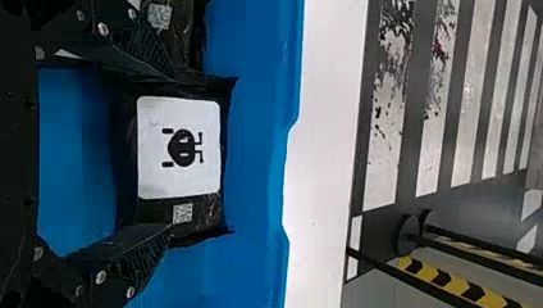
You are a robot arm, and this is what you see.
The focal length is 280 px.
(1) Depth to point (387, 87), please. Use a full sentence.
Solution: Point (387, 87) appears at a camera distance of 1752 mm.
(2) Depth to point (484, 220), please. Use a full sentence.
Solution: Point (484, 220) appears at a camera distance of 3482 mm.
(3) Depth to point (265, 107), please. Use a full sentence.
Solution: Point (265, 107) appears at a camera distance of 198 mm.
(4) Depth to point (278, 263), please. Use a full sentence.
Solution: Point (278, 263) appears at a camera distance of 204 mm.
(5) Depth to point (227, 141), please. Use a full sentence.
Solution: Point (227, 141) appears at a camera distance of 221 mm.
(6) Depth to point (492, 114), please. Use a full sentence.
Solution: Point (492, 114) appears at a camera distance of 3193 mm.
